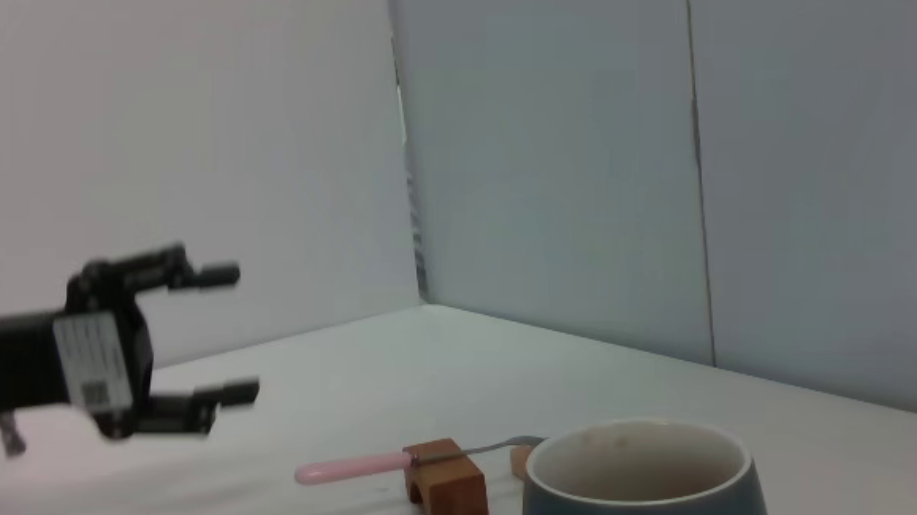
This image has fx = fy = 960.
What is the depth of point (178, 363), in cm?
91.6
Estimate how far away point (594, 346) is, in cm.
82.6
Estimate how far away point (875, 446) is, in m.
0.559
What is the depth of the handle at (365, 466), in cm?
51.3
